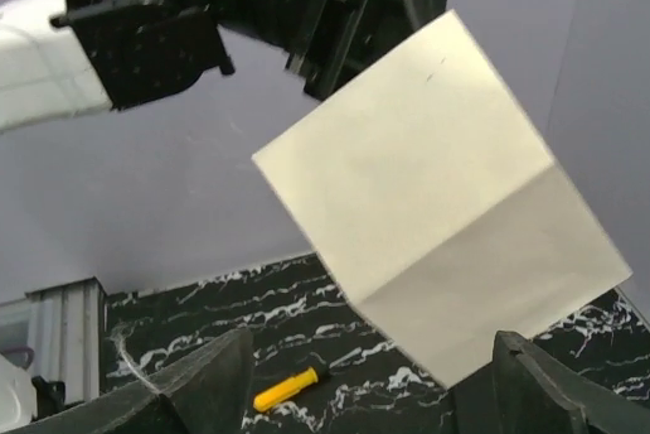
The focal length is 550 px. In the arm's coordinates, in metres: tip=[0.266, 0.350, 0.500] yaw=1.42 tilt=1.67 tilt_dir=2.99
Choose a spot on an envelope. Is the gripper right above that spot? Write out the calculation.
Envelope: at (431, 198)
Where the gripper would land: below the picture
Offset right in the picture ≈ 0.026 m
Offset up in the picture ≈ 0.125 m
Picture right, in the arm's axes = (cos(yaw), sin(yaw)) = (cos(1.42), sin(1.42)) = (0.150, 0.989)
Picture up, in the arm's axes = (-sin(yaw), cos(yaw)) = (-0.989, 0.150)
Move = offset right × picture right + offset up × picture up = 0.026 × (0.150, 0.989) + 0.125 × (-0.989, 0.150) = (-0.120, 0.044) m
New position = tip + move = (0.266, 0.350) + (-0.120, 0.044) = (0.146, 0.394) m
Distance to move = √((-0.120)² + 0.044²) = 0.128 m
Lined up (within 0.02 m)? 0.128 ≥ 0.02, so no
